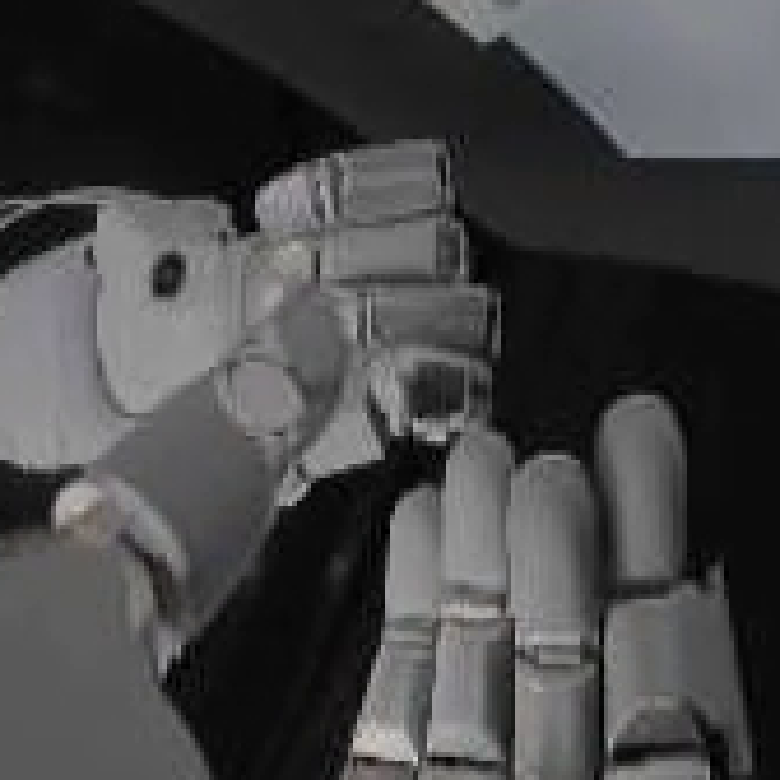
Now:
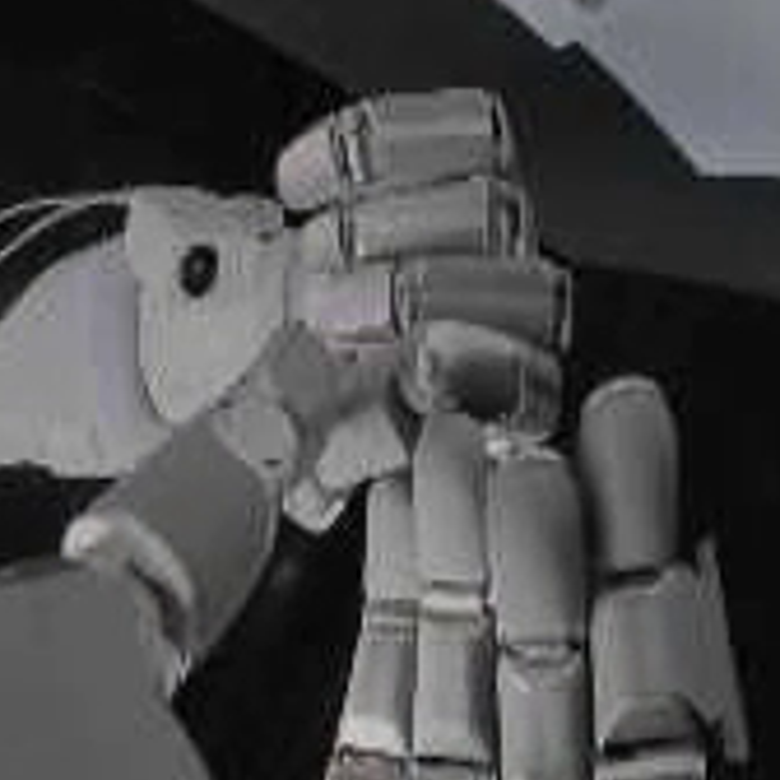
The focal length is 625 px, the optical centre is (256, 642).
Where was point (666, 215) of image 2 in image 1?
[597, 199]
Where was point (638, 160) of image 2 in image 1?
[567, 146]
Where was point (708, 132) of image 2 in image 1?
[629, 116]
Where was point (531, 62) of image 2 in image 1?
[460, 60]
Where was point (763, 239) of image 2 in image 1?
[689, 216]
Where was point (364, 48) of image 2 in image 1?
[304, 48]
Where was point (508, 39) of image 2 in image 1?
[436, 38]
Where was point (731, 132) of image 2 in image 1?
[651, 115]
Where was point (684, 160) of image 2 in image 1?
[610, 143]
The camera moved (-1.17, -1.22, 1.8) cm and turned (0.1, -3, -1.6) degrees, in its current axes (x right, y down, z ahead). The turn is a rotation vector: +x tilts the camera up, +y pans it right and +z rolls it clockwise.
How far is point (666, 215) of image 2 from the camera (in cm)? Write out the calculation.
Same point in image 1: (597, 199)
Lens distortion: too large to triangulate
Depth by eye: about 35.6 cm
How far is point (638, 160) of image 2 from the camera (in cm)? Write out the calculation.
Same point in image 1: (567, 146)
Lens distortion: too large to triangulate
Depth by eye: about 31.8 cm
